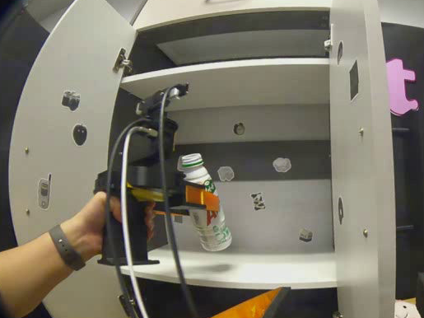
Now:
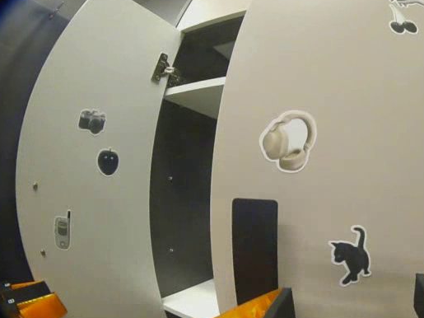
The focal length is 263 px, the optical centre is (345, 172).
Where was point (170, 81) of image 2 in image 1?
[125, 72]
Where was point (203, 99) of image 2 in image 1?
[146, 87]
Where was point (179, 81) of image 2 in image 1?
[131, 72]
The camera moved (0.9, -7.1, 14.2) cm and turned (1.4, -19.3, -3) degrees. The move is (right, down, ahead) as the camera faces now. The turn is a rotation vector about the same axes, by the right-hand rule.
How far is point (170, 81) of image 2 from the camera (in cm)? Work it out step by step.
Match in image 1: (125, 72)
Lens distortion: too large to triangulate
Depth ≈ 37.5 cm
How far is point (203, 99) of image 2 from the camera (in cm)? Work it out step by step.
Match in image 1: (146, 87)
Lens distortion: too large to triangulate
Depth ≈ 40.9 cm
